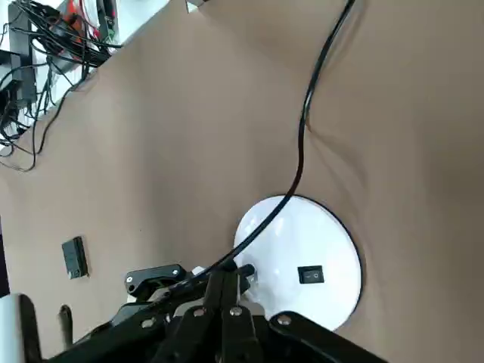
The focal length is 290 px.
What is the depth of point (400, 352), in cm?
24.1
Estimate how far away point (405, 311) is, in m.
0.236
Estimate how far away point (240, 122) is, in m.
0.330
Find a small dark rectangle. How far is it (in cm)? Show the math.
Location: (310, 274)
Edge pixels: (299, 275), (322, 274)
Size in the image = √((322 − 299)² + (275 − 274)²) = 23 px
Physical size ≈ 2.2 cm
Distance = focal length × physical size ÷ size in the image = 290 × 2.2 ÷ 23 = 27.7 cm
